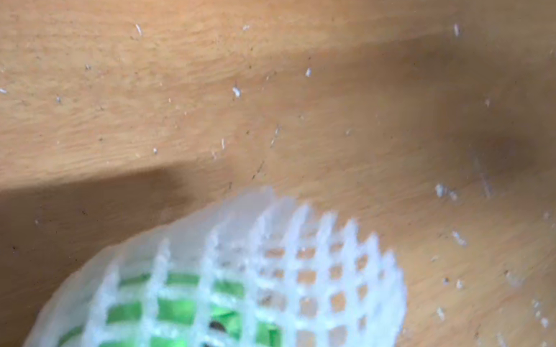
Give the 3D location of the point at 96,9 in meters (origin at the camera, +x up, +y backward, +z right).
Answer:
(0.058, -0.185, -0.069)

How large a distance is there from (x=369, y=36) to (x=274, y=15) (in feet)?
0.210

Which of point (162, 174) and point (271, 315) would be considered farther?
point (162, 174)

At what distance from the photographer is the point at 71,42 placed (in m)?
0.172

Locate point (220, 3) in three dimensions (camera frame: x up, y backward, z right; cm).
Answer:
(6.8, -22.8, -2.7)

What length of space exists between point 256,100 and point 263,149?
0.069 ft

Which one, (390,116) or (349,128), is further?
(390,116)

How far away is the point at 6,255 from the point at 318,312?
92 millimetres

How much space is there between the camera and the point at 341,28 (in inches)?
10.94

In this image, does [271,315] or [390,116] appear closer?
[271,315]

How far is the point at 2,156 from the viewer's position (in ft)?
0.461

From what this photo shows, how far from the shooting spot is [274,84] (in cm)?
23.3

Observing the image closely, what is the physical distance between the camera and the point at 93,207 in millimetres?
155

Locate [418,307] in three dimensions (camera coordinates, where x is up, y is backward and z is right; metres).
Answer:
(-0.060, -0.244, 0.062)

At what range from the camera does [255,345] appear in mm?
92

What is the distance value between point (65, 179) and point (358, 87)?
164mm

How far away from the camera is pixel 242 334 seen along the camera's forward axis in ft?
0.301

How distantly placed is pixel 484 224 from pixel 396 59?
0.312ft

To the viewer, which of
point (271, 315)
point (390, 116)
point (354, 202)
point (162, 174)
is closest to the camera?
point (271, 315)

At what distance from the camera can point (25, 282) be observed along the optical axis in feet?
0.429

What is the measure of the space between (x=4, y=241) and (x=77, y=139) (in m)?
0.044

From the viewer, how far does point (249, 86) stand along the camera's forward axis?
0.222 metres

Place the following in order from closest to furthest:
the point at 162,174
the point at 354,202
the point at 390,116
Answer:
1. the point at 162,174
2. the point at 354,202
3. the point at 390,116
